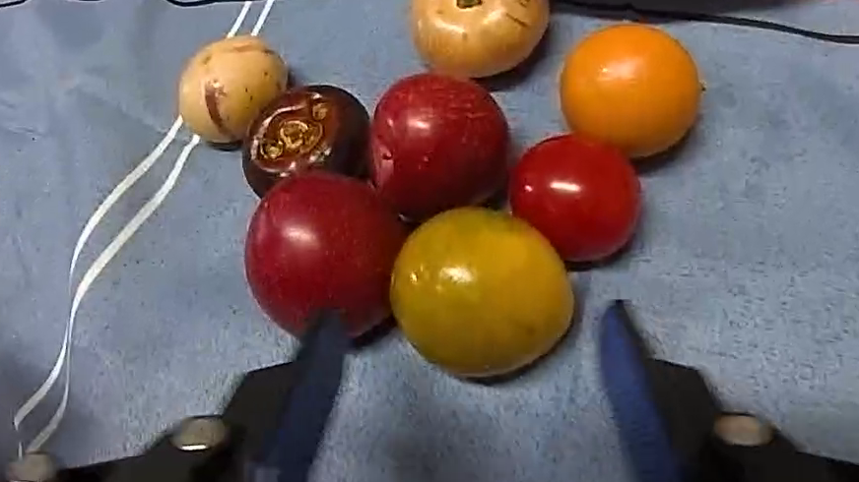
Query: What width must the gripper clear to close on the fruit near [479, 290]?
Result: 3.7 centimetres
